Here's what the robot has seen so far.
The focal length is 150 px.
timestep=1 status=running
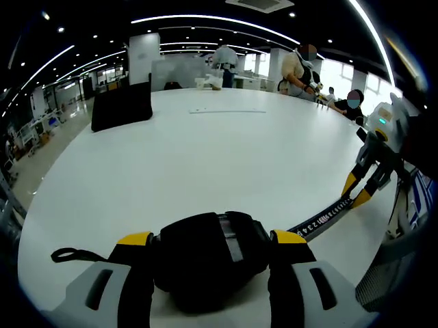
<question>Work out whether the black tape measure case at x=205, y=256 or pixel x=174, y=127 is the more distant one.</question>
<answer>Pixel x=174, y=127</answer>
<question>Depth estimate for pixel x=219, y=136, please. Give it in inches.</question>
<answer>13.3 inches</answer>
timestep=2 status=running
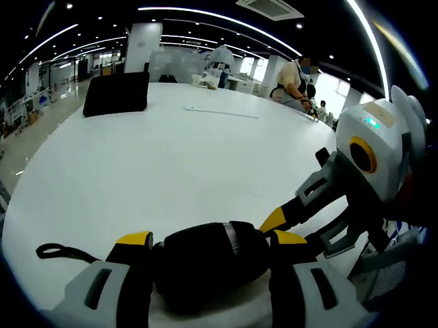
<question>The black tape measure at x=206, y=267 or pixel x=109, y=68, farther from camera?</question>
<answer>Pixel x=109, y=68</answer>
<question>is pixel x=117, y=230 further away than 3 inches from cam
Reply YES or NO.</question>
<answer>YES</answer>
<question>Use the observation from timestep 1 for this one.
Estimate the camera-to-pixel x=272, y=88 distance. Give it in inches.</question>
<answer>186.2 inches</answer>
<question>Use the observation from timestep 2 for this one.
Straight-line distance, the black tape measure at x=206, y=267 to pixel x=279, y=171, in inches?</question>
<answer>11.1 inches</answer>
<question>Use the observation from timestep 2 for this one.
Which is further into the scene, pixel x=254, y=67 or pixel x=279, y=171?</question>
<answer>Pixel x=254, y=67</answer>
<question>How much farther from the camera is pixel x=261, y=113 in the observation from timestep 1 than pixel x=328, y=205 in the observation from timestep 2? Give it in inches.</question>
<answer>10.9 inches</answer>
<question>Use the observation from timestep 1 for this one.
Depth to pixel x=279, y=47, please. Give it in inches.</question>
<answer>151.9 inches</answer>
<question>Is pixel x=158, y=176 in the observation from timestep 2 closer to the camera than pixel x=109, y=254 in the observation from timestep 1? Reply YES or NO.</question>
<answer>NO</answer>
